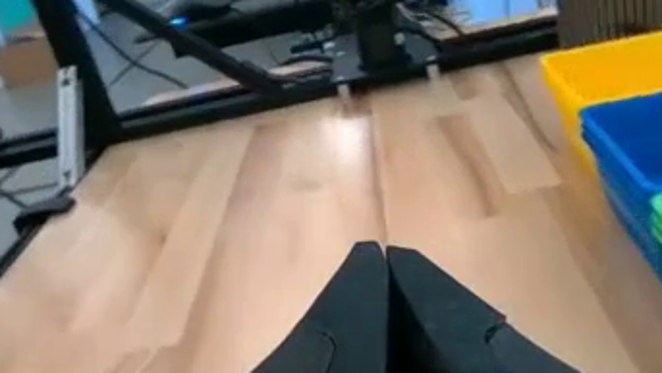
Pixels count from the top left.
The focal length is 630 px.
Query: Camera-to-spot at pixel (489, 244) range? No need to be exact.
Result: 0.42 m.
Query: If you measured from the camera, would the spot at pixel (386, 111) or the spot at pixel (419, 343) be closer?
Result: The spot at pixel (419, 343).
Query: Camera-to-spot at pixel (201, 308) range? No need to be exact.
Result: 0.43 m.
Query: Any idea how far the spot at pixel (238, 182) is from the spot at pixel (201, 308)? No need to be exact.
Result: 0.19 m.
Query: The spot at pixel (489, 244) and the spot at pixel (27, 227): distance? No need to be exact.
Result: 0.46 m.
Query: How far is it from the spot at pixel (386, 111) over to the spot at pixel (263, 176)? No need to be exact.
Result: 0.16 m.
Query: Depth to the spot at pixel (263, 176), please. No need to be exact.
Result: 0.60 m.
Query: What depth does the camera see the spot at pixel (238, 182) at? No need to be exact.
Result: 0.60 m.
